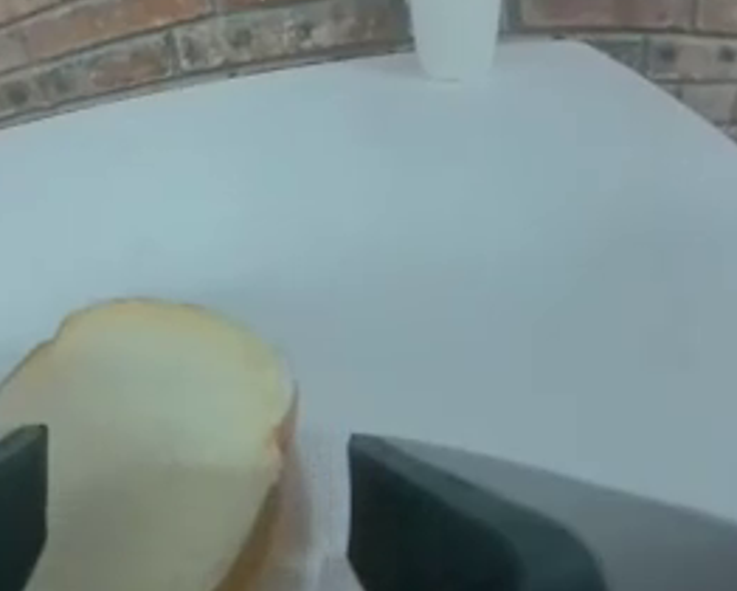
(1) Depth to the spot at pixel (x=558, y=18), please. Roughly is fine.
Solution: 414 mm
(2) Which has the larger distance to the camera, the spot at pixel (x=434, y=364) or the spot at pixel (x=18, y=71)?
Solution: The spot at pixel (x=18, y=71)
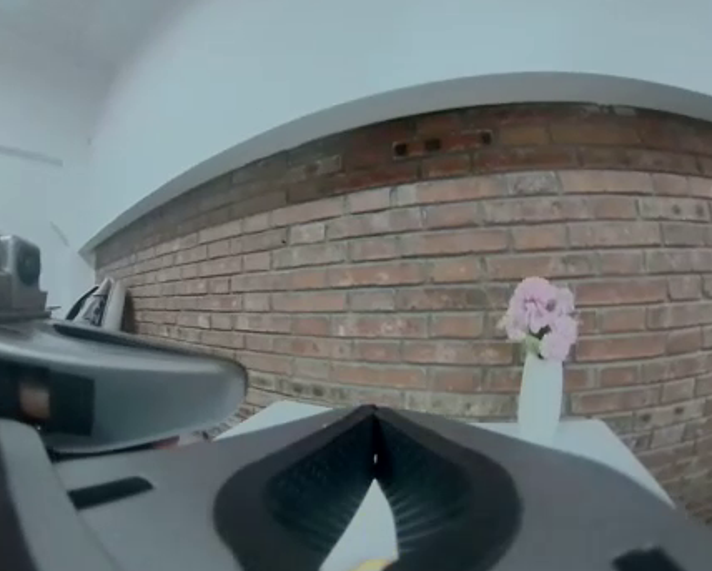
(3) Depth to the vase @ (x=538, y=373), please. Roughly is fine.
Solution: 340 mm
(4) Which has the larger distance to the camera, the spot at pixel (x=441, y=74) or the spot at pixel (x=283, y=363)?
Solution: The spot at pixel (x=283, y=363)
